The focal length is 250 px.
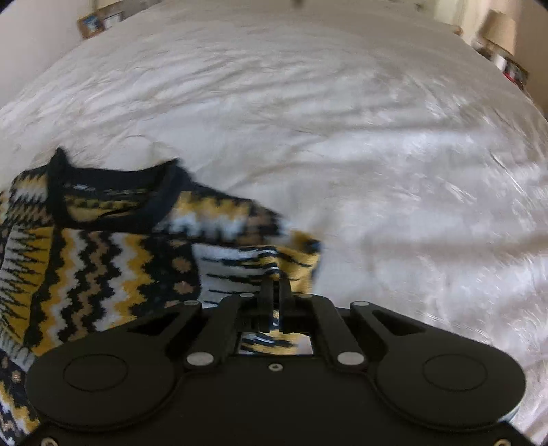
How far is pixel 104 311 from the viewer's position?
139mm

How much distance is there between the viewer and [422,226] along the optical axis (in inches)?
7.73

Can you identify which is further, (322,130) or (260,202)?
(322,130)

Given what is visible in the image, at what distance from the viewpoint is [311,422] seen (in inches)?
1.46

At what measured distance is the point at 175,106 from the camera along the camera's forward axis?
28.0 cm

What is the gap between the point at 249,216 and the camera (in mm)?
191

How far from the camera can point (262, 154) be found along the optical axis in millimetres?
233

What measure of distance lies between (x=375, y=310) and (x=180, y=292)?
0.123 meters

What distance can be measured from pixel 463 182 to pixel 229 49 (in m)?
0.461

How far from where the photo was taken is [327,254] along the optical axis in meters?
0.179

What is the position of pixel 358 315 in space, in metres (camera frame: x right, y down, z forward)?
(0.028, 0.031, 0.081)

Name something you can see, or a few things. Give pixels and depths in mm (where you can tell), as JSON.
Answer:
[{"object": "lamp", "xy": [500, 24]}, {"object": "sweater", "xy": [102, 260], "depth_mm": 159}]

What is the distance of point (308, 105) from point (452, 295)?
10.16 inches

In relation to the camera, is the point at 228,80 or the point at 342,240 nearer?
the point at 342,240

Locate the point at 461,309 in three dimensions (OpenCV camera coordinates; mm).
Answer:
(144, 66, 154)

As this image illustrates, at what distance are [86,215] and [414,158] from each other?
33.9 centimetres

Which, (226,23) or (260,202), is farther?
(226,23)

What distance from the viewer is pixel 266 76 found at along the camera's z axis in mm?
331
